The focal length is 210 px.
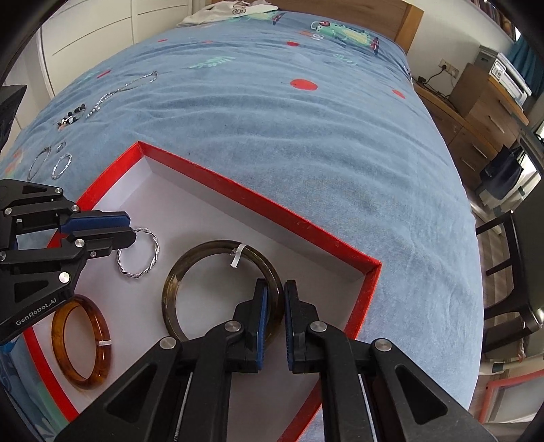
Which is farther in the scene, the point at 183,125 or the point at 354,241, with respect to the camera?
the point at 183,125

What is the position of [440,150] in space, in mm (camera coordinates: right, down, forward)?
(298, -149, 273)

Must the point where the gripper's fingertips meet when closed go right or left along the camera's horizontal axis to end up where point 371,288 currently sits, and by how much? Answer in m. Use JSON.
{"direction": "right", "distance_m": 0.046}

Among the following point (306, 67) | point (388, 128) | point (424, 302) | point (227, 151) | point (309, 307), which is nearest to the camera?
point (309, 307)

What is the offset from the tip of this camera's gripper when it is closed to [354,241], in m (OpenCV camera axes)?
(0.054, -0.029, 0.013)

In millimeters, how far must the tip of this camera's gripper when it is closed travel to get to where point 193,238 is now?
65

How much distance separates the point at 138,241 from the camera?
0.128 metres

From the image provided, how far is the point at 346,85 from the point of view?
1.008ft

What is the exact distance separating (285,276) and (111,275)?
0.413 ft

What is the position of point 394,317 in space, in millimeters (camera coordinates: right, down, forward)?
(81, 59, 119)

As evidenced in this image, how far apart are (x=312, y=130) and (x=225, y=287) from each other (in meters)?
0.175

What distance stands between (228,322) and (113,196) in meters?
0.147

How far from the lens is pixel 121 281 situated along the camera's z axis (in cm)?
11.4

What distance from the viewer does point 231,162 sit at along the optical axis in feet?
0.553

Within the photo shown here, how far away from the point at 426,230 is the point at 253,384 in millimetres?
187

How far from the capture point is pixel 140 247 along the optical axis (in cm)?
12.6

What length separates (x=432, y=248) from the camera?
0.495 feet

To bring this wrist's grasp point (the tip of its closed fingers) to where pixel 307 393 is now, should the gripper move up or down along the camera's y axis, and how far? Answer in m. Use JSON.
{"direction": "down", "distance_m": 0.057}

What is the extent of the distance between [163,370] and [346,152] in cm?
21.4

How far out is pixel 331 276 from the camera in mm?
124

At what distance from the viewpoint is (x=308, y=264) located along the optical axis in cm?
12.8

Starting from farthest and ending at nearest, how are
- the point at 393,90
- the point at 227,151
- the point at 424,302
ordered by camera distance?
the point at 393,90 > the point at 227,151 > the point at 424,302

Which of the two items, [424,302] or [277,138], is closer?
[424,302]

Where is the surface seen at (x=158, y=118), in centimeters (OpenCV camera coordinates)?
(-13.9, -13.2, 19.0)

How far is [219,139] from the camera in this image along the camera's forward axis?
181mm

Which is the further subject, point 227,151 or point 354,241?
point 227,151

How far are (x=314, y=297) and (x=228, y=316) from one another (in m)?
0.052
